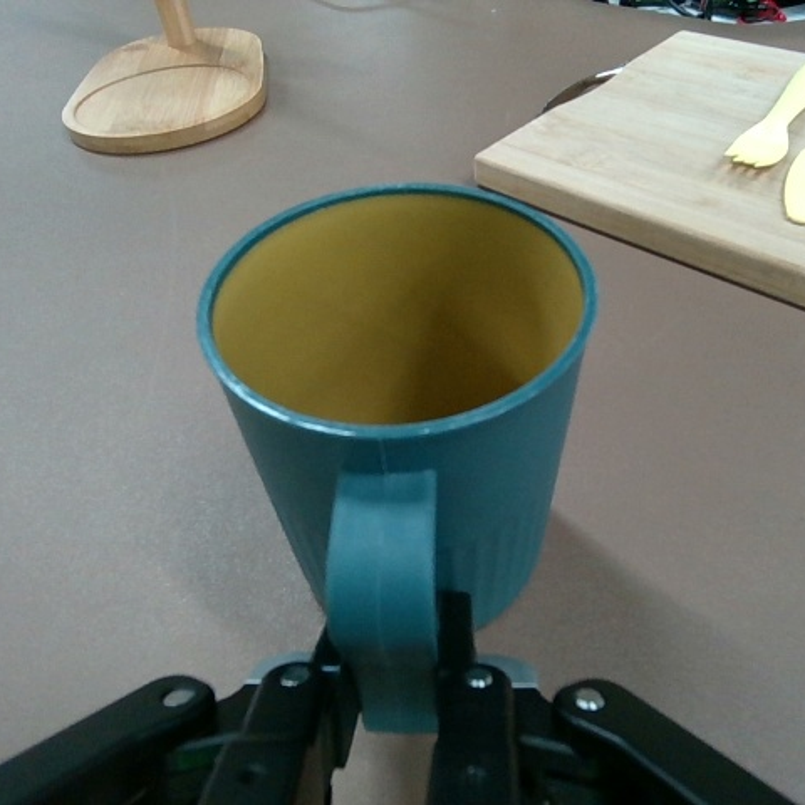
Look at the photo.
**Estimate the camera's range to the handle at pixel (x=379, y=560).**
That's 10.3 centimetres.

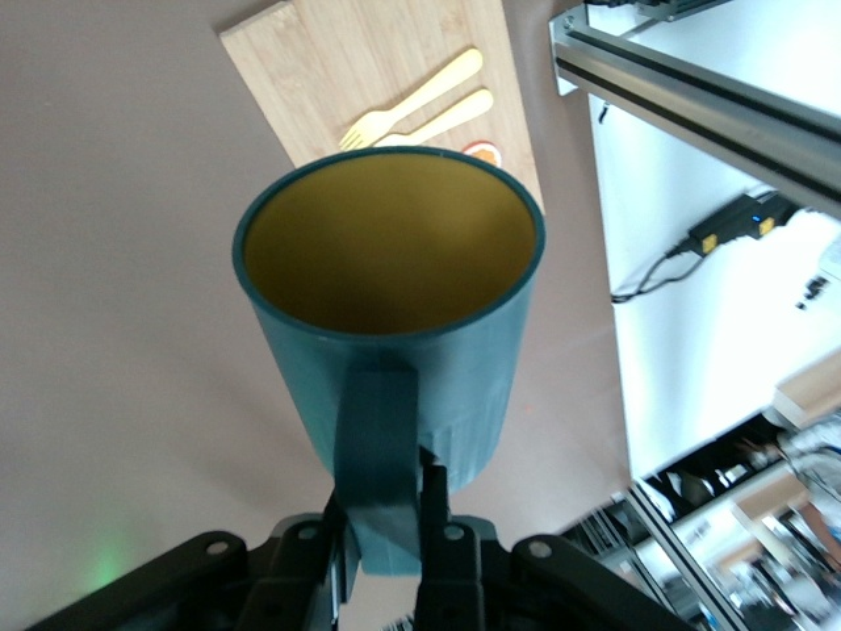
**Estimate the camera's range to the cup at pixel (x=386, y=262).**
That's 17.6 centimetres.

